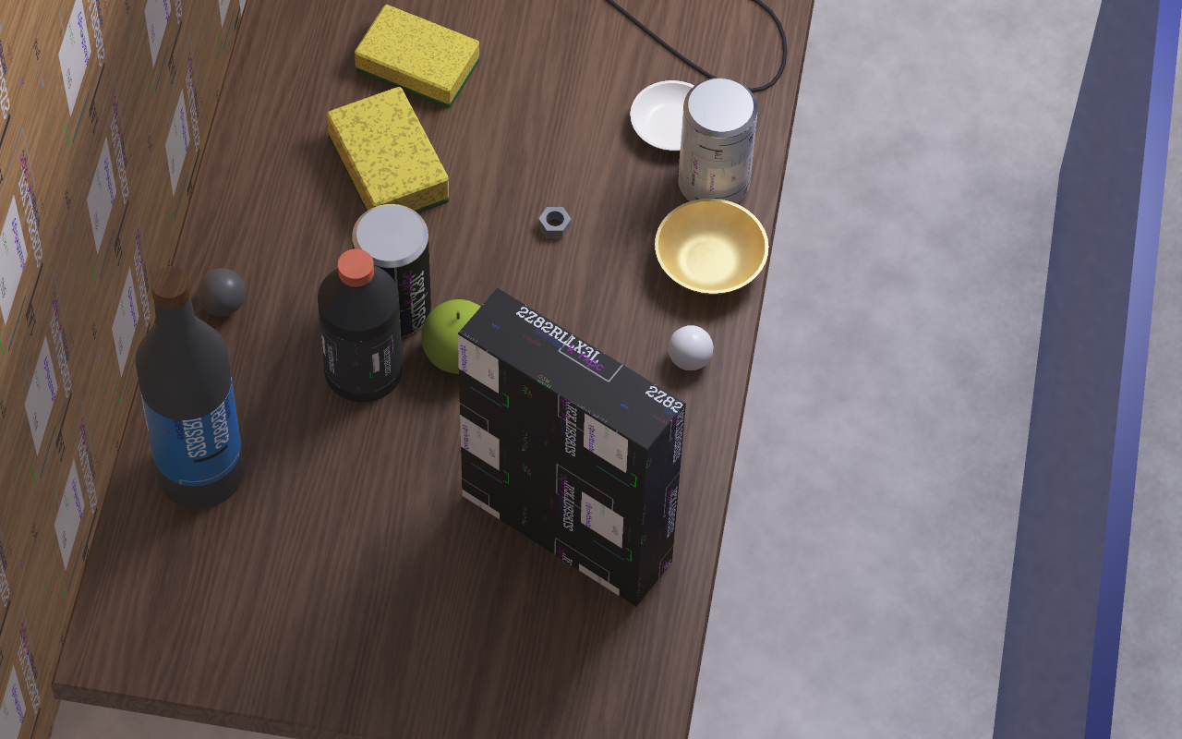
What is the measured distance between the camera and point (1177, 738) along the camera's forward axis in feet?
11.995

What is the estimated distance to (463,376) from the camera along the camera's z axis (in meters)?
2.689

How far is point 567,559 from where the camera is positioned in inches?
111.23

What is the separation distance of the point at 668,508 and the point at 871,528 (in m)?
1.090

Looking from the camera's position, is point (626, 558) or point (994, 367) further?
point (994, 367)

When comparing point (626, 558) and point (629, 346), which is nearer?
point (626, 558)

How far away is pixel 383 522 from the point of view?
9.346ft

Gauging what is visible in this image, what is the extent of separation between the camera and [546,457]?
8.873 ft

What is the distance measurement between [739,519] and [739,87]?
0.943 meters

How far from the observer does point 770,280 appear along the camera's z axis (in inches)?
155.90

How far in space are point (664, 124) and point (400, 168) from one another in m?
0.256

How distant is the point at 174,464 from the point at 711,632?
1065 millimetres

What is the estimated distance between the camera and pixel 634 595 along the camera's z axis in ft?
9.169

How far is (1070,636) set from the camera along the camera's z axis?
2.846 m

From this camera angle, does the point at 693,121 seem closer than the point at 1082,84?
Yes

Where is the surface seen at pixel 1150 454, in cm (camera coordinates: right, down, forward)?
(65.0, 9.9, 384.4)

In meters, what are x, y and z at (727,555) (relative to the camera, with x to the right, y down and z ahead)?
(0.155, 0.212, 3.764)
